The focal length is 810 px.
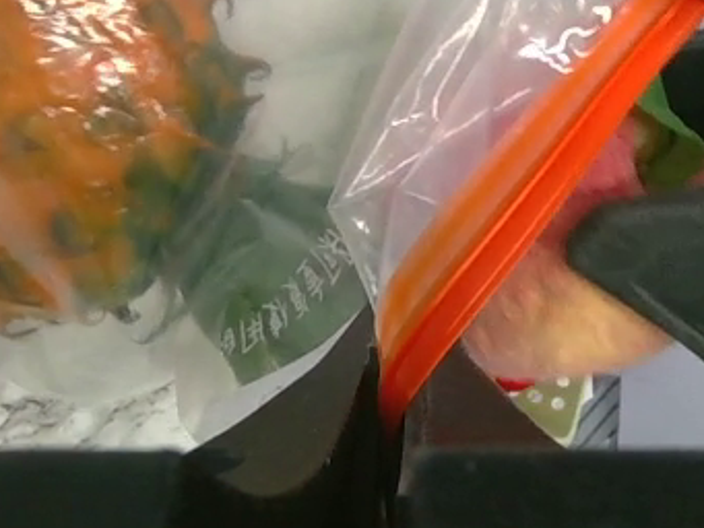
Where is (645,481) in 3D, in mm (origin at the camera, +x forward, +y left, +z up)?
(32, -12, -9)

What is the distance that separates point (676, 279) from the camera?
0.132m

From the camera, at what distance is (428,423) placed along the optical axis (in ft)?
0.282

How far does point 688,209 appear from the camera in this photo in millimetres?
125

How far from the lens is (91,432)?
32.2 cm

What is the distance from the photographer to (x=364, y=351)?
11.1cm

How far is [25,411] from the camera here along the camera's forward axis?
11.73 inches

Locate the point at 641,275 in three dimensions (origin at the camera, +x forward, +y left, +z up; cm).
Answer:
(13.2, -4.9, -0.2)

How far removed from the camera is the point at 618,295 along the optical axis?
13.5 cm

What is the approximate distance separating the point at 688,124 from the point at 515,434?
13.6 cm

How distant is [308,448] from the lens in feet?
0.261

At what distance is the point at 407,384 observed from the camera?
0.099m

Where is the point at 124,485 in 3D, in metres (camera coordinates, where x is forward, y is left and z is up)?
(0.034, 0.009, -0.009)
